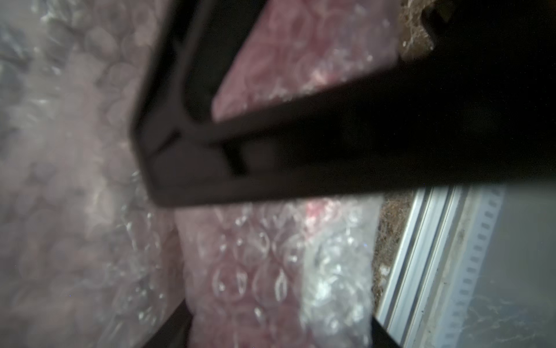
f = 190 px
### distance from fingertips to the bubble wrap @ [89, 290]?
Looks like 0.080 meters.

